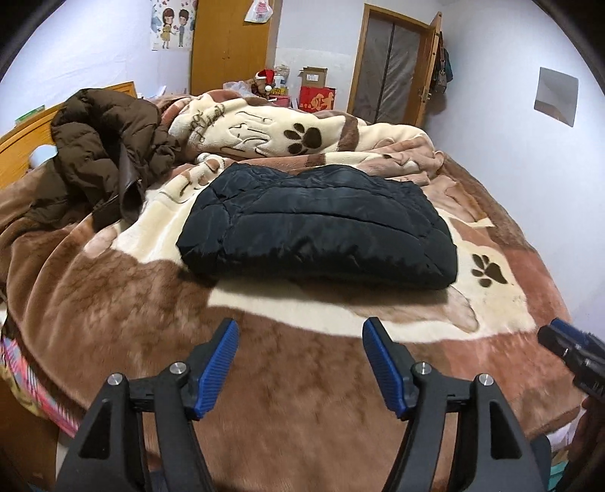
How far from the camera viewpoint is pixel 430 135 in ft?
7.007

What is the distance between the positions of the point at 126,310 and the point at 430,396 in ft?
1.293

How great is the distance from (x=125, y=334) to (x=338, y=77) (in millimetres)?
2940

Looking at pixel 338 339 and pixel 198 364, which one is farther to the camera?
pixel 338 339

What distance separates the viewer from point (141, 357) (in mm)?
231

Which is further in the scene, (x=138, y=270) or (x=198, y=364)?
(x=138, y=270)

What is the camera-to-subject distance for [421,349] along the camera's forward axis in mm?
307

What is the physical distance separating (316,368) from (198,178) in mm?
542

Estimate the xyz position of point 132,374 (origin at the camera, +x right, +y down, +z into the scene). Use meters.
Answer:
(-0.210, 0.144, 0.211)

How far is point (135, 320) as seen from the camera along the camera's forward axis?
0.279m

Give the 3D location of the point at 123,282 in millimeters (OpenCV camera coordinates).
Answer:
(-316, 41, 330)

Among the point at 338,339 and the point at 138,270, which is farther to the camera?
the point at 138,270

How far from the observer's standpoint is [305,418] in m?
0.224

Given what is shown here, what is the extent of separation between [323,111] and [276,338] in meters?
0.834

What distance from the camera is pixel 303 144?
2.238 feet

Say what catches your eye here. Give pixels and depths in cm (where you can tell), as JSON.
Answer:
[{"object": "dark navy quilted jacket", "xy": [318, 231], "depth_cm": 33.2}, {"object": "wardrobe", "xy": [231, 42]}, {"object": "wooden headboard", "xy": [23, 140]}, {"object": "brown puffer coat", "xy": [102, 148]}, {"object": "door", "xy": [393, 64]}]

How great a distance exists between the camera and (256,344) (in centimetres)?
29.3

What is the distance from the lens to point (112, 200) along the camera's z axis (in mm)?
408
